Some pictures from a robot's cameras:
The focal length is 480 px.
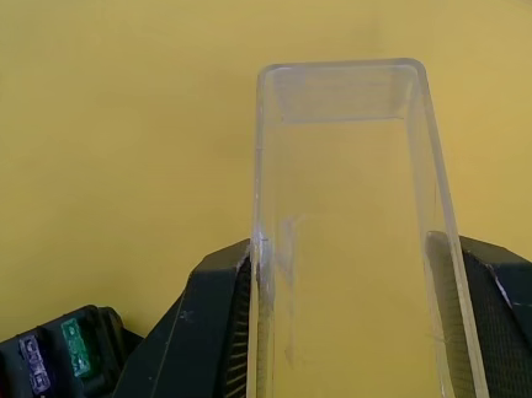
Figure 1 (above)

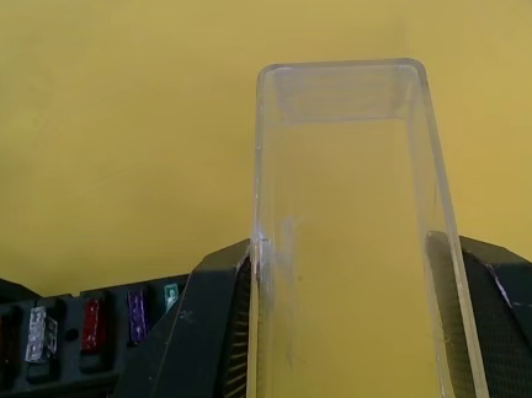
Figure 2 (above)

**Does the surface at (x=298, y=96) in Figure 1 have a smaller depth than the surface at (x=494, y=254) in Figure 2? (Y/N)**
N

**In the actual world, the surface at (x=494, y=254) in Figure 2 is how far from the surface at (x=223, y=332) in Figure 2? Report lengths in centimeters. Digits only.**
4.5

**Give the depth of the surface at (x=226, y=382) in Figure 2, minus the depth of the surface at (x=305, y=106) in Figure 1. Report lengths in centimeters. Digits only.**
-5.5

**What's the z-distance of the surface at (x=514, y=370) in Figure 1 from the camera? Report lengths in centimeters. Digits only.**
6.2

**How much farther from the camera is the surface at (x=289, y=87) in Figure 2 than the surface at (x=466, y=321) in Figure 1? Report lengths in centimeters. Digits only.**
3.6

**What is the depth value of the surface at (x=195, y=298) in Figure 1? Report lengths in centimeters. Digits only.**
7.2

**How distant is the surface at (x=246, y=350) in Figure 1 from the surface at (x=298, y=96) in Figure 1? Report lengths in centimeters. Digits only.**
6.5

